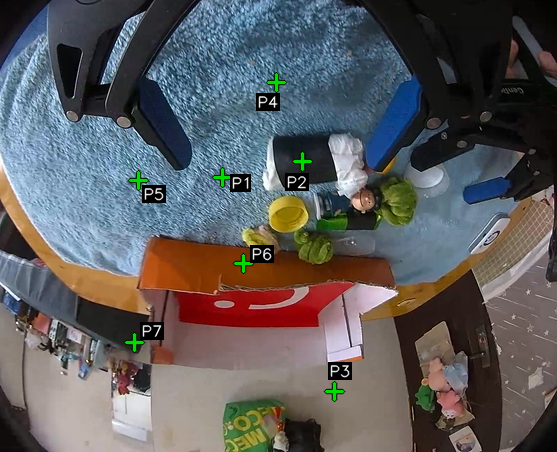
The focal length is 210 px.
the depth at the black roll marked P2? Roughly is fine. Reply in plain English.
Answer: Close to 12 cm.
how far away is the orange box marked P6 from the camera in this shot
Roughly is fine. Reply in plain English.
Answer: Close to 19 cm.
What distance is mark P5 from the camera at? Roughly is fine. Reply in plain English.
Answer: 13 cm or so.
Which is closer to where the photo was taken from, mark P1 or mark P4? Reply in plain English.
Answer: Mark P4, it seems.
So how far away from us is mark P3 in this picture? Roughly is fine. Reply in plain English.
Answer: Around 107 cm.
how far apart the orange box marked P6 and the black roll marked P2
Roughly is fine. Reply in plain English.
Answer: Approximately 11 cm.
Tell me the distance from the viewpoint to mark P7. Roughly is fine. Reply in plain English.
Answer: Looks like 91 cm.
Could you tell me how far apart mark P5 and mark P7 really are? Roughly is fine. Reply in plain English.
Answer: Close to 128 cm.
